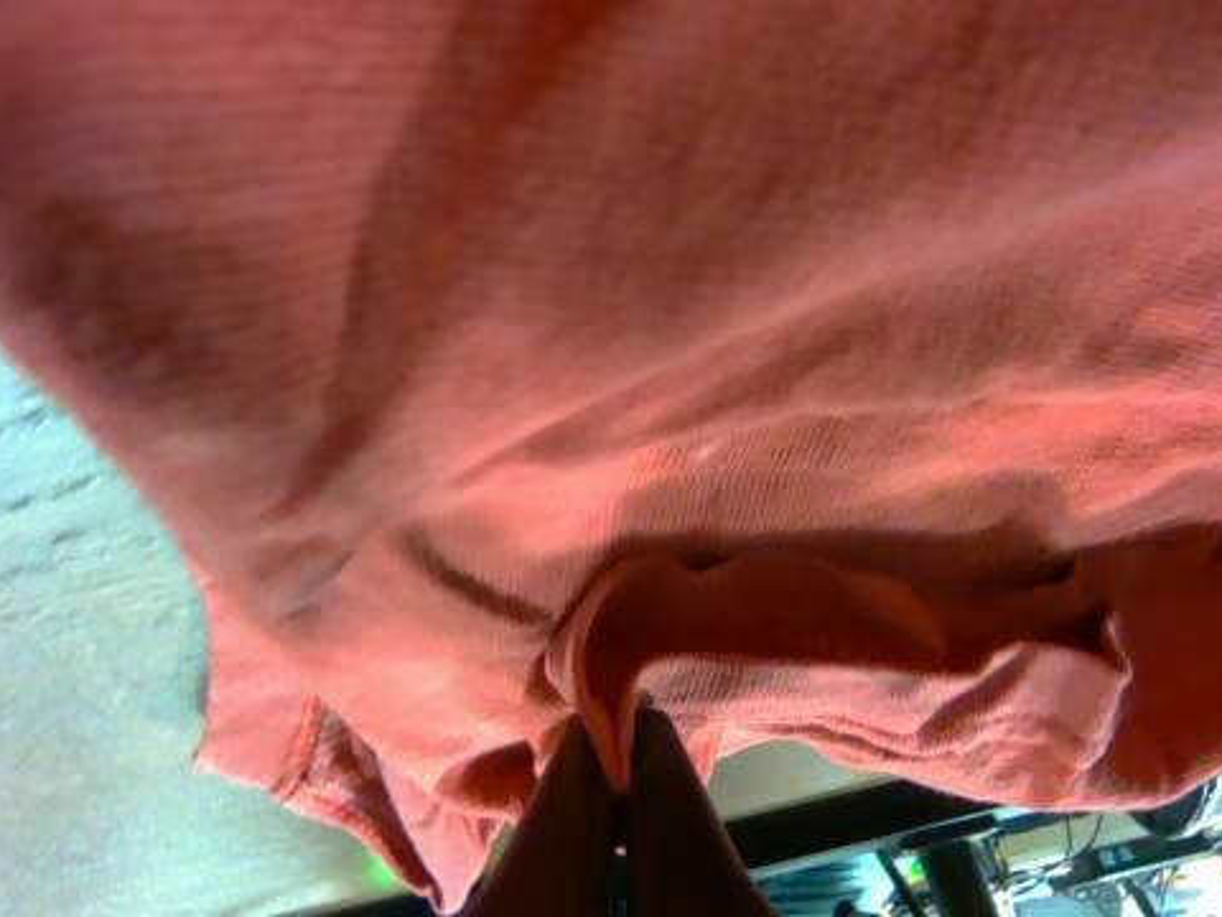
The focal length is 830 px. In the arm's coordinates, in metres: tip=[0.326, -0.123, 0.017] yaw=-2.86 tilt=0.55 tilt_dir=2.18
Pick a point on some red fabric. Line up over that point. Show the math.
Red fabric: at (793, 365)
Going straight down, the gripper lands at: (606, 684)
Gap right in the image ≈ 0.020 m
Gap up in the image ≈ 0.042 m
Image right, in the arm's axes = (cos(yaw), sin(yaw)) = (cos(-2.86), sin(-2.86)) = (-0.961, -0.278)
Image up, in the arm's axes = (-sin(yaw), cos(yaw)) = (0.278, -0.961)
Move = gap right × image right + gap up × image up = 0.020 × (-0.961, -0.278) + 0.042 × (0.278, -0.961) = (-0.008, -0.046) m
Goal = tip + move = (0.326, -0.123) + (-0.008, -0.046) = (0.318, -0.169) m
Distance to move = √((-0.008)² + (-0.046)²) = 0.047 m
Lined up before moving (within 0.02 m)? 0.047 ≥ 0.02, so no
